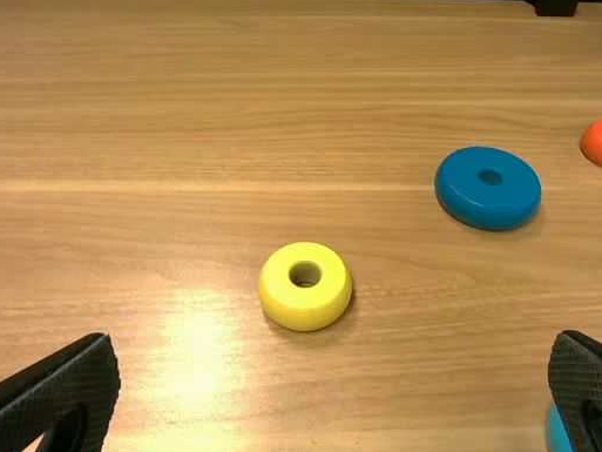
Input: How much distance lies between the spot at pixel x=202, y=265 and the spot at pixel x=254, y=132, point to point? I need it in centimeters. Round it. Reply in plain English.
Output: ~13 centimeters
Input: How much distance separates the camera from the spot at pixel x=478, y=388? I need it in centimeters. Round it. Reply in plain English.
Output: Looks like 21 centimeters.
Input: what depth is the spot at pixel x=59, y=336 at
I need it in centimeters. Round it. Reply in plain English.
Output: The depth is 24 centimeters.
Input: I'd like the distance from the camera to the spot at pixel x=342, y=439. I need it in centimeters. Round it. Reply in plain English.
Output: Estimated at 20 centimeters.
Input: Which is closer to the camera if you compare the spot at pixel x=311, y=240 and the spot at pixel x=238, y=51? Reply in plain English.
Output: The nearer one is the spot at pixel x=311, y=240.
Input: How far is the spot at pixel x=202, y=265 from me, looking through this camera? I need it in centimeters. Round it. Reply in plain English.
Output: Around 26 centimeters.
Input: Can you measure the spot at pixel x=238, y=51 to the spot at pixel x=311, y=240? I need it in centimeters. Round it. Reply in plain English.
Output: Straight line: 26 centimeters.
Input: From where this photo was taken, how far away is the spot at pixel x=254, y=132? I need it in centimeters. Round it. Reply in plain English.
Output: I'd estimate 35 centimeters.
